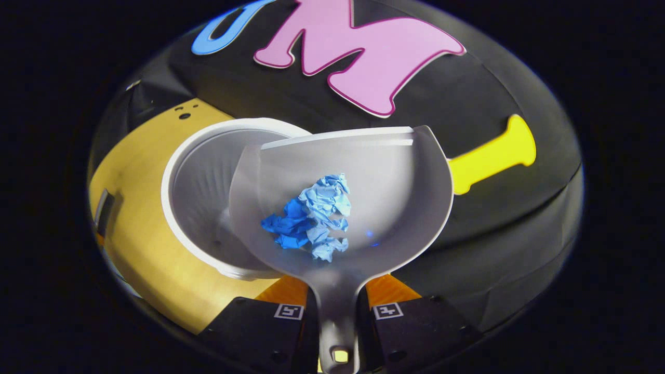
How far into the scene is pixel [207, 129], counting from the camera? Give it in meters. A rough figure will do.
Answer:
Approximately 0.14 m.
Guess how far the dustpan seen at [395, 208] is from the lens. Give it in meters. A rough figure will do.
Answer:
Approximately 0.16 m.
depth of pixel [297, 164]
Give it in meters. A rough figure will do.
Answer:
Approximately 0.18 m.
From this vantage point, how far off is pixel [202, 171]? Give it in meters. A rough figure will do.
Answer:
Approximately 0.18 m.
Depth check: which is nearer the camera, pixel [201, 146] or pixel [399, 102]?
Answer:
Pixel [201, 146].
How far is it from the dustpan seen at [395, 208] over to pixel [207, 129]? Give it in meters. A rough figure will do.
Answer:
Approximately 0.24 m.
